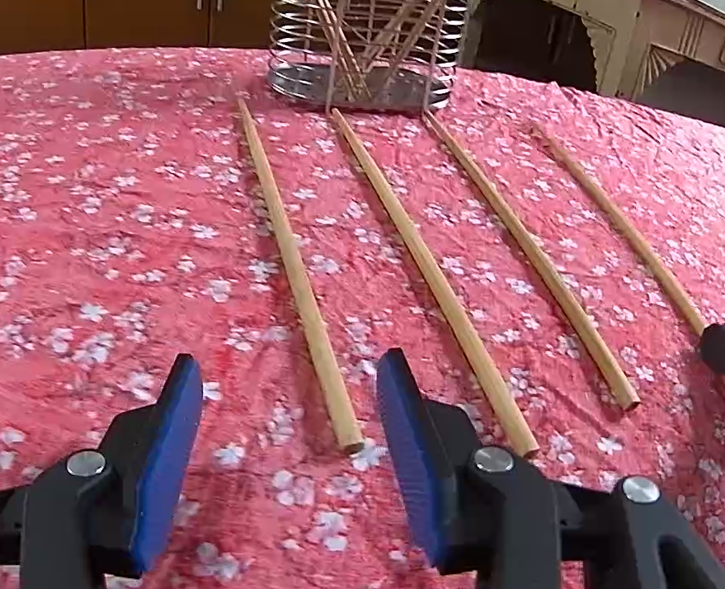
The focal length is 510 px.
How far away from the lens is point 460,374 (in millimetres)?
177

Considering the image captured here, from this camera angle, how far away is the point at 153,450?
0.266ft

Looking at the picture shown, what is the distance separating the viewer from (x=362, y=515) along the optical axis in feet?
0.429

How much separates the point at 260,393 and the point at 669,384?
16.9cm

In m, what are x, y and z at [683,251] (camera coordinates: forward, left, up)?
(0.282, -0.209, 0.021)

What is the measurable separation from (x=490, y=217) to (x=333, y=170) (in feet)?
0.293

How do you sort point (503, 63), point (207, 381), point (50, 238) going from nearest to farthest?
point (207, 381) → point (50, 238) → point (503, 63)

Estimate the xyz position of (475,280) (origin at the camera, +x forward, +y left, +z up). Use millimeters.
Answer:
(219, -49, 5)

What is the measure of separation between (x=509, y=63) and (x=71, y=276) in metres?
1.429

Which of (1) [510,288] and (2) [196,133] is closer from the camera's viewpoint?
(1) [510,288]

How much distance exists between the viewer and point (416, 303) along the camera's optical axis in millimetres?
201

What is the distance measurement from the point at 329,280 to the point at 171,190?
0.094 meters

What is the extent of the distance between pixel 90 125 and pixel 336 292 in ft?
0.674

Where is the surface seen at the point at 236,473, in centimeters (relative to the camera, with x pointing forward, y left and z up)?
(13.2, 3.3, -5.0)

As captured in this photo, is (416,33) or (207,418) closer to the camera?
(207,418)

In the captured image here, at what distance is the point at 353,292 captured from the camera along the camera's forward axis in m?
0.200

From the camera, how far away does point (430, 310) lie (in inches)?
7.87

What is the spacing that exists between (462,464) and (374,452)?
0.067m

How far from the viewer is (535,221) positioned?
0.885ft

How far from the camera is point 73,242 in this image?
0.189 metres

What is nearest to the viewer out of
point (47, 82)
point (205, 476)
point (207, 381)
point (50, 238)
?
point (205, 476)

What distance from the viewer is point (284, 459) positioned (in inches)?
5.49

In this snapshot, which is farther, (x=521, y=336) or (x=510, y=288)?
(x=510, y=288)
